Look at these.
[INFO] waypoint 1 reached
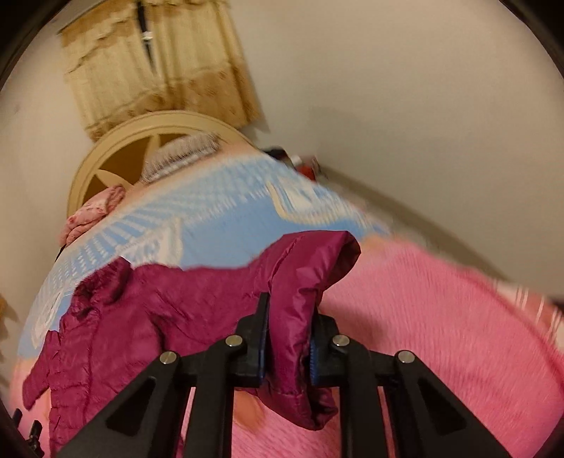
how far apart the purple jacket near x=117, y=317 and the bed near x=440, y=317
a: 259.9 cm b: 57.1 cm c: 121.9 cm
b
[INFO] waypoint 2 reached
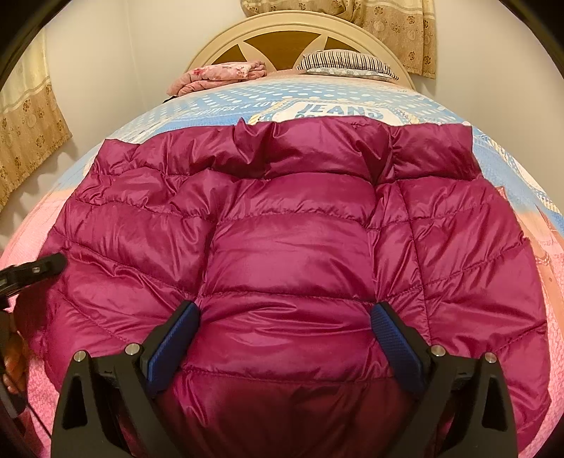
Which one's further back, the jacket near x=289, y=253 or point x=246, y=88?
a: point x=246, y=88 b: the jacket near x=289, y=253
a
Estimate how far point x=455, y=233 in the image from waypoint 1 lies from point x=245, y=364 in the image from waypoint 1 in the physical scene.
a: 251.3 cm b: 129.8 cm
b
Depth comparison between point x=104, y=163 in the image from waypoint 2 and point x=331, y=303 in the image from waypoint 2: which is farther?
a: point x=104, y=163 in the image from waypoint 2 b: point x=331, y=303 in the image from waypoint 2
a
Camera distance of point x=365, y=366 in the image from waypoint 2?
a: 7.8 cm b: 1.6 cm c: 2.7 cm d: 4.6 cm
a
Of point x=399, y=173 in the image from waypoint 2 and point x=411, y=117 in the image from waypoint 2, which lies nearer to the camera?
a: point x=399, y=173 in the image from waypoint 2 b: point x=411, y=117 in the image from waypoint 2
a
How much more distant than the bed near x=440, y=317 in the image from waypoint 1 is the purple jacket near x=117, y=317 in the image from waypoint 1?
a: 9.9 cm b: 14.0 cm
a
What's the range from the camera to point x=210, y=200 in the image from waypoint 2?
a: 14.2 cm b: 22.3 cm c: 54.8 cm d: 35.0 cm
a
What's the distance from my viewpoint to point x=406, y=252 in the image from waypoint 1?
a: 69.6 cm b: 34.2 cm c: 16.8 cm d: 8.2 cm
b
